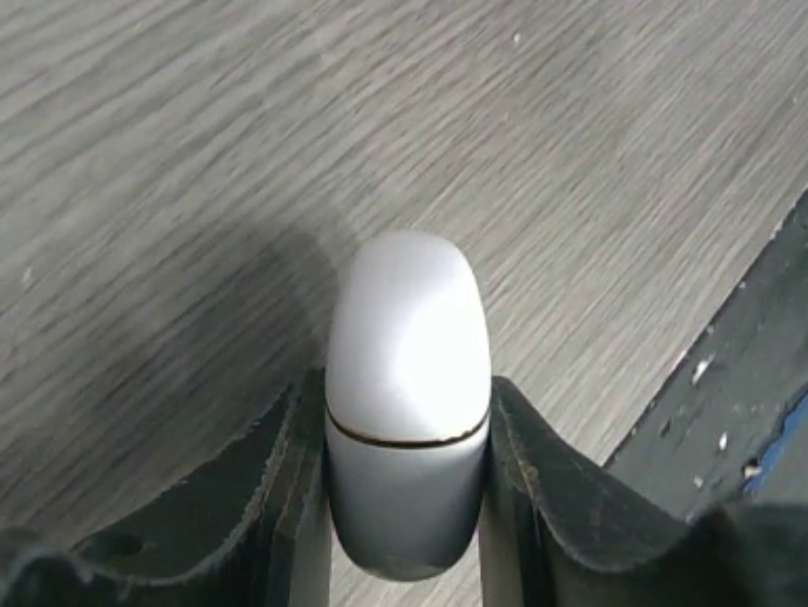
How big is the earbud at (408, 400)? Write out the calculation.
True span: about 5.1 cm
Edge pixels: (408, 232), (408, 580)
Apparent span = 580 - 232 = 348 px
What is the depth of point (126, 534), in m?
0.08
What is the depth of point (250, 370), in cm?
14.6
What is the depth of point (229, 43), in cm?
13.9
